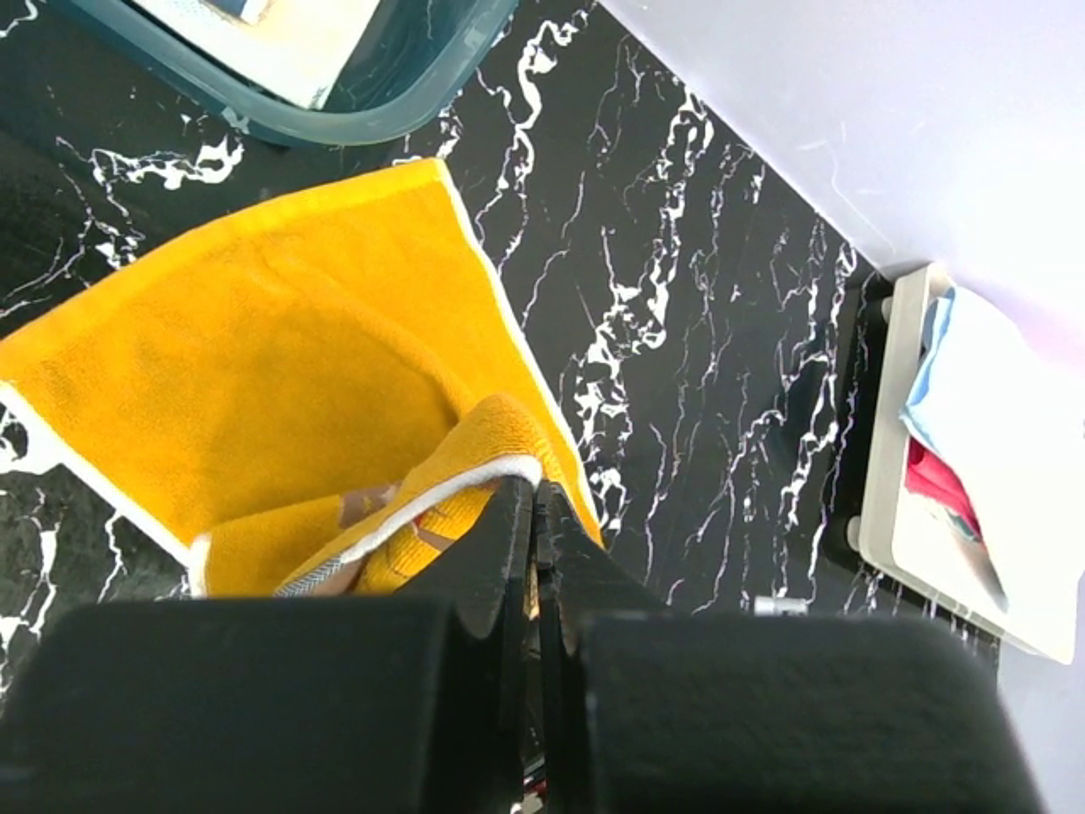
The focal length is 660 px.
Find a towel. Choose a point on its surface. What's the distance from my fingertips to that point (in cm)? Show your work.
Where the fingertips would meet: at (536, 499), depth: about 14.9 cm
Towel: at (299, 390), depth: about 32.5 cm
Forward = object depth - fingertip depth = 32.5 - 14.9 = 17.6 cm
Right of the fingertips: about -11.9 cm
Down from the fingertips: about -3.0 cm
Total distance = sqrt(forward^2 + right^2 + down^2) = sqrt(17.6^2 + (-11.9)^2 + (-3.0)^2) = 21.5 cm
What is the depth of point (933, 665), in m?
0.03
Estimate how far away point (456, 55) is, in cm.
30.5
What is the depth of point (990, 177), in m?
0.51
